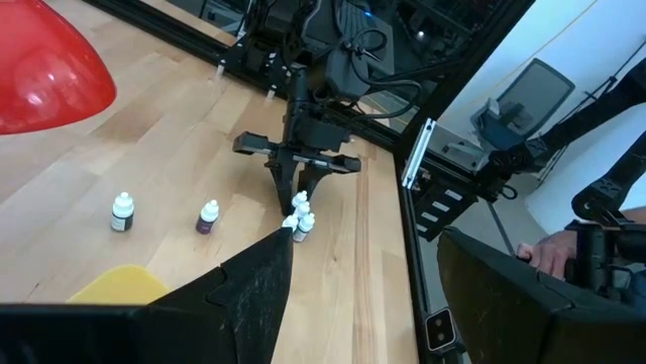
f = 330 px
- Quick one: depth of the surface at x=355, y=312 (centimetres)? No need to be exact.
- About 40 centimetres.
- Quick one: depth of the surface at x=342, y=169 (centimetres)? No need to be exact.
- About 48 centimetres.
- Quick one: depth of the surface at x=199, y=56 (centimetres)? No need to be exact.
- About 64 centimetres.
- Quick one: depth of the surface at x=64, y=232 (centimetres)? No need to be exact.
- About 31 centimetres.
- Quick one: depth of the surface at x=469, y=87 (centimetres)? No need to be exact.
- About 302 centimetres.
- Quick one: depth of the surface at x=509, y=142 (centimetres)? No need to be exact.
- About 288 centimetres.
